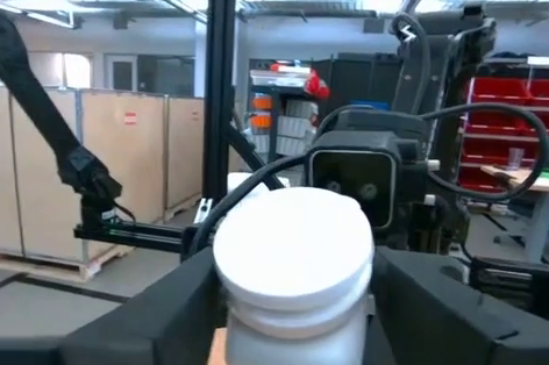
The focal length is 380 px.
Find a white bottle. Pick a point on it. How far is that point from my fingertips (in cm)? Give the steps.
Where the fingertips would meet: pixel (295, 260), depth ~ 10.9 cm
White bottle: pixel (294, 238), depth ~ 9.2 cm
Forward = object depth - fingertip depth = 9.2 - 10.9 = -1.7 cm
Right of the fingertips ~ -0.2 cm
Down from the fingertips ~ -0.8 cm
Straight-line distance = sqrt(forward**2 + right**2 + down**2) = sqrt((-1.7)**2 + (-0.2)**2 + (-0.8)**2) = 1.9 cm
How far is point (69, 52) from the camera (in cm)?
465.7
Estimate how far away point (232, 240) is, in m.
0.094
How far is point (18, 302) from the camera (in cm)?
193.4
